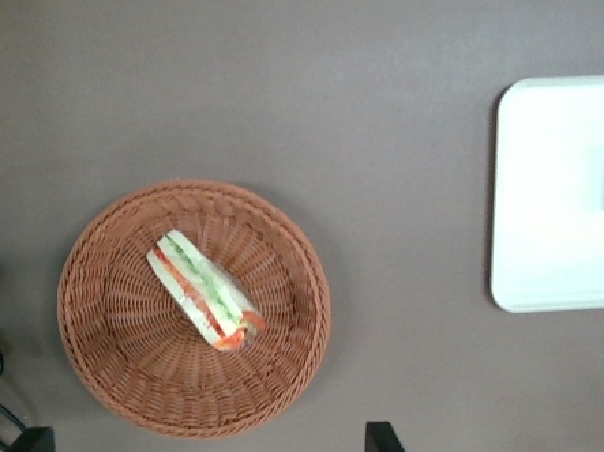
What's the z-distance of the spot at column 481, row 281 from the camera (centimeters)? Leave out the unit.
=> 63.9
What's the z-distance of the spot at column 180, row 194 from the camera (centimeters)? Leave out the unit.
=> 54.4
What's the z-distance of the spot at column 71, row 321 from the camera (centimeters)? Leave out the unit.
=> 55.4
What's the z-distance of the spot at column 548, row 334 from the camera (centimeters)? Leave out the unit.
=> 65.6
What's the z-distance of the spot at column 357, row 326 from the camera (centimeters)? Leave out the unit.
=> 63.7
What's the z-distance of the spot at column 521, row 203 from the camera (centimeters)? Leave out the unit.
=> 62.6
